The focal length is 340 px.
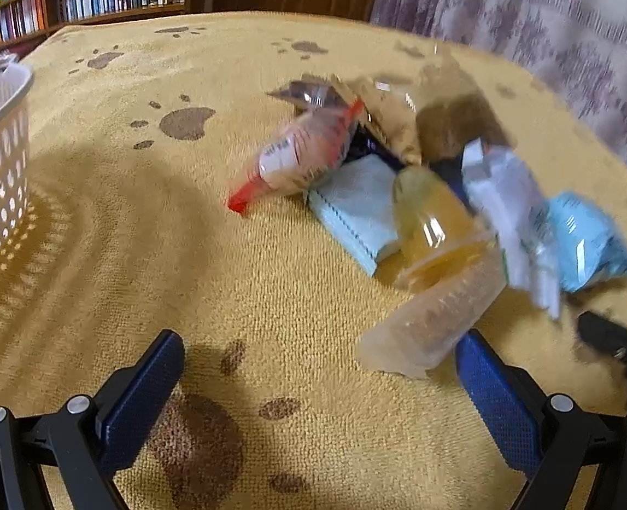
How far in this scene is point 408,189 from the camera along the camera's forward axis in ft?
0.431

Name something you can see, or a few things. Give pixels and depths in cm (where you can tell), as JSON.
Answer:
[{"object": "yellow paw-print table", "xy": [100, 264], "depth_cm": 13.0}, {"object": "clear plastic cup", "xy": [434, 324]}]

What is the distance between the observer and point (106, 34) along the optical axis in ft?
0.959

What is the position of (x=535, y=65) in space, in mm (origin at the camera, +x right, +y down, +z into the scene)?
(472, -393, 512)

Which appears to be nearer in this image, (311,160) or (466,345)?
(466,345)

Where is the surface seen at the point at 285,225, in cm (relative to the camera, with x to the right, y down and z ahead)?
(-1.4, -1.4, 16.0)

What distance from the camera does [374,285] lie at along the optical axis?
0.480 ft

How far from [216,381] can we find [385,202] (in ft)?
0.357

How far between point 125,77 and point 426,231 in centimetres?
27.4

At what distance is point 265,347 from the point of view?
12.3cm

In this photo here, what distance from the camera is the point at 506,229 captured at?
4.81 inches

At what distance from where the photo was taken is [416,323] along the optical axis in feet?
0.338

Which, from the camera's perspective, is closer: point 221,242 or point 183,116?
point 221,242

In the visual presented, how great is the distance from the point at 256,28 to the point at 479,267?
389 millimetres

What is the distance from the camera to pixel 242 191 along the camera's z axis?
0.160 metres

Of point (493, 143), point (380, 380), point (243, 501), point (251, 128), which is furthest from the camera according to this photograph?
point (251, 128)

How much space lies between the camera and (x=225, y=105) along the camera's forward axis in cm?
22.0

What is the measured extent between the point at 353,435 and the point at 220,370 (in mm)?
53
